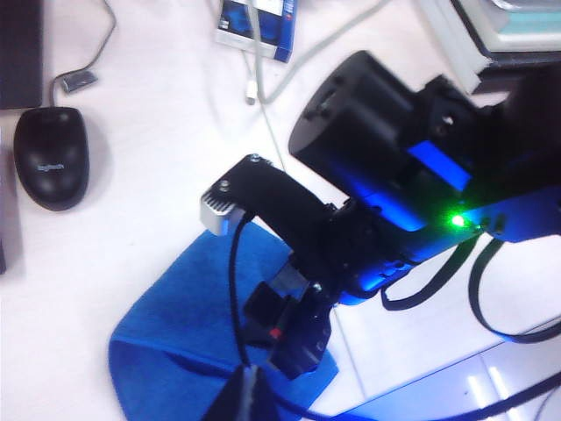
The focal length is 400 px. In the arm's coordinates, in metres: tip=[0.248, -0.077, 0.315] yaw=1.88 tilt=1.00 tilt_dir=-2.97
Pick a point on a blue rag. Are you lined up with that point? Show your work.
Blue rag: pixel (173, 357)
Where the gripper would land, going straight down: (199, 404)
Error right in the picture ≈ -0.027 m
Error up in the picture ≈ 0.035 m
Picture right, in the arm's axes = (cos(yaw), sin(yaw)) = (cos(1.88), sin(1.88)) = (-0.304, 0.953)
Picture up, in the arm's axes = (-sin(yaw), cos(yaw)) = (-0.953, -0.304)
Move = error right × picture right + error up × picture up = -0.027 × (-0.304, 0.953) + 0.035 × (-0.953, -0.304) = (-0.025, -0.036) m
Goal = tip + move = (0.248, -0.077) + (-0.025, -0.036) = (0.223, -0.113) m
Distance to move = √((-0.025)² + (-0.036)²) = 0.044 m
Lined up (within 0.02 m)? 0.044 ≥ 0.02, so no
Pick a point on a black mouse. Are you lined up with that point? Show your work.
Black mouse: pixel (51, 155)
Where the gripper would land, going straight down: (199, 404)
Error right in the picture ≈ -0.159 m
Error up in the picture ≈ 0.198 m
Picture right, in the arm's axes = (cos(yaw), sin(yaw)) = (cos(1.88), sin(1.88)) = (-0.304, 0.953)
Picture up, in the arm's axes = (-sin(yaw), cos(yaw)) = (-0.953, -0.304)
Move = error right × picture right + error up × picture up = -0.159 × (-0.304, 0.953) + 0.198 × (-0.953, -0.304) = (-0.140, -0.212) m
Goal = tip + move = (0.248, -0.077) + (-0.140, -0.212) = (0.108, -0.289) m
Distance to move = √((-0.140)² + (-0.212)²) = 0.254 m
Lined up (within 0.02 m)? 0.254 ≥ 0.02, so no
